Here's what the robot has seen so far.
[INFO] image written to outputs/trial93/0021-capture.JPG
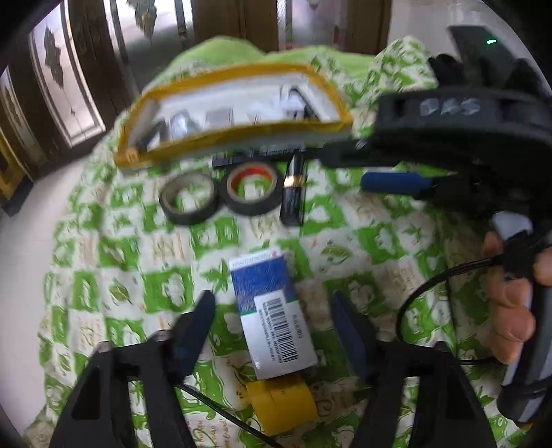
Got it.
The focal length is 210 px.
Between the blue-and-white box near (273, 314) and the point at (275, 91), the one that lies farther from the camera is the point at (275, 91).
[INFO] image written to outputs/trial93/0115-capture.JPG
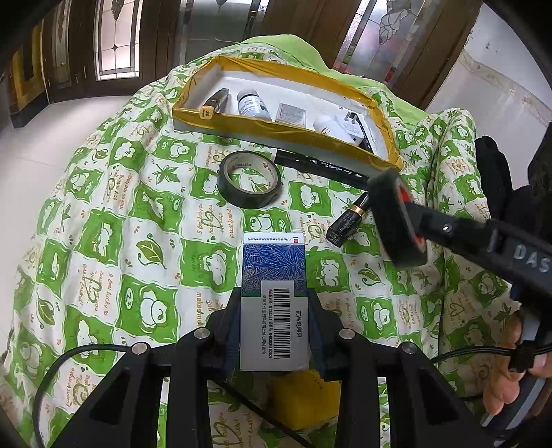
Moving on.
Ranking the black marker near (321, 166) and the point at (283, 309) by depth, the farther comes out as the black marker near (321, 166).
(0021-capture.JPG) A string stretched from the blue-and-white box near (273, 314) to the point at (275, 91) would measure 13.6 inches.
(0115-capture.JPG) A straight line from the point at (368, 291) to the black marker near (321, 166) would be 5.4 inches long.
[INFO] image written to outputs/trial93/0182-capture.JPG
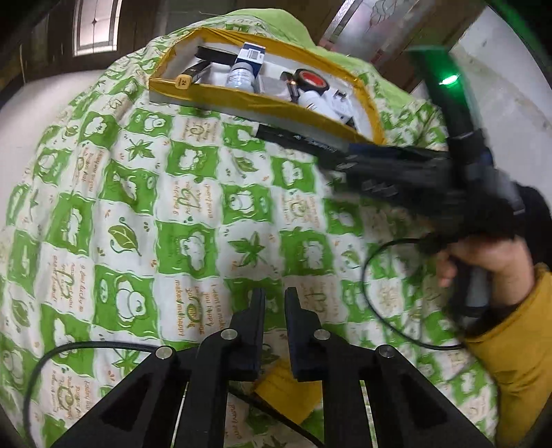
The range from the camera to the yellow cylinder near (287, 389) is 3.8 inches.
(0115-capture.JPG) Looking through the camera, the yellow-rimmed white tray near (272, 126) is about 7.9 inches away.
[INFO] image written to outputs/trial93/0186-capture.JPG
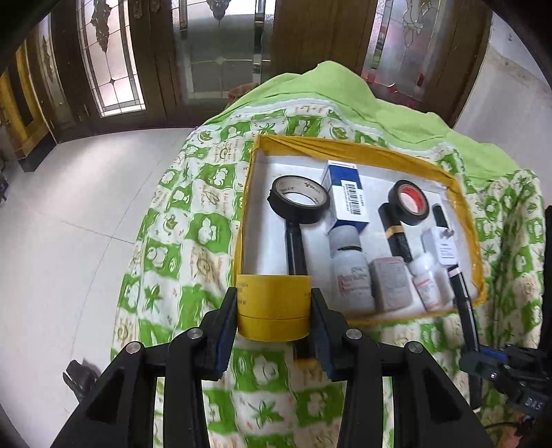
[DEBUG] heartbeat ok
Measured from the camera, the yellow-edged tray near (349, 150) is 8.8 inches away.
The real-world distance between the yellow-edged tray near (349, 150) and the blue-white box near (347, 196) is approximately 2.9 inches.
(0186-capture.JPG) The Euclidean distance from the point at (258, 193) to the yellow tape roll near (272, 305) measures 5.9 inches.
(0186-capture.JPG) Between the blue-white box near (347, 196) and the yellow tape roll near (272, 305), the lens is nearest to the yellow tape roll.
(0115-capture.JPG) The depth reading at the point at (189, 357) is 2.4 inches.
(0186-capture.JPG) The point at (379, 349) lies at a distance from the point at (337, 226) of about 5.1 inches.
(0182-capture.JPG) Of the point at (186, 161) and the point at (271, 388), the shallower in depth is the point at (271, 388).
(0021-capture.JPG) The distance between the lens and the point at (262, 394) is 3.7 inches.
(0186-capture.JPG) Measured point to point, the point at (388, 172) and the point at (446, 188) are 4.3 inches apart.
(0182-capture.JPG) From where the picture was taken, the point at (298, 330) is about 3.2 inches away.
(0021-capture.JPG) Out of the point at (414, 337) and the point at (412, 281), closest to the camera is the point at (414, 337).
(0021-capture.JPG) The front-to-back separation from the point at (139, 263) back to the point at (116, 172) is 2.1 inches.
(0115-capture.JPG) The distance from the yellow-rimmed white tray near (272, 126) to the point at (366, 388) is 8.8 inches.
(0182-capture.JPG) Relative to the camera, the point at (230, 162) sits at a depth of 6.8 inches.
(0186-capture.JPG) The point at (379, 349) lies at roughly 2.8 inches from the camera.
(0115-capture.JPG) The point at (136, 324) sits 4.3 inches from the camera.
